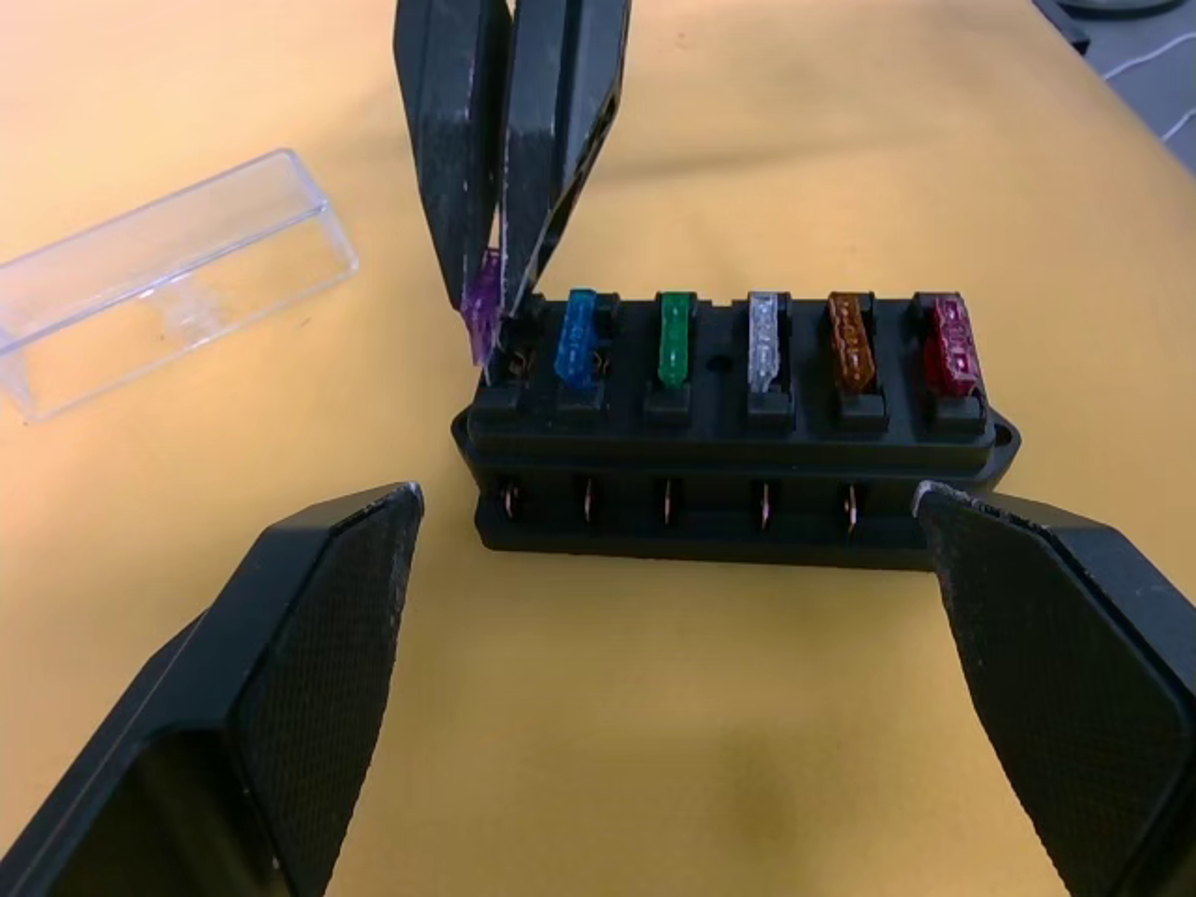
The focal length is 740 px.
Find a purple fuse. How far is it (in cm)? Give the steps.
Pixel: (479, 303)
Edge pixels: (480, 268), (480, 365)
Size in pixels = 365 - 268 = 97 px
Real size ≈ 1.8 cm
Depth = focal length * real size / size in pixels = 740 * 1.8 / 97 = 13.7 cm
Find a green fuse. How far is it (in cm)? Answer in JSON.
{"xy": [675, 303], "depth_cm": 13.4}
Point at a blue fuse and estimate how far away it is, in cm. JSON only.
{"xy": [574, 350], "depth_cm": 13.1}
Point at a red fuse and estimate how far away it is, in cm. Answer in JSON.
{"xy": [948, 350], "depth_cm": 12.6}
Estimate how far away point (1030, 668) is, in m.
0.074
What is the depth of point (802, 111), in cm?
23.1
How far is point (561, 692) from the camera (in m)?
0.132
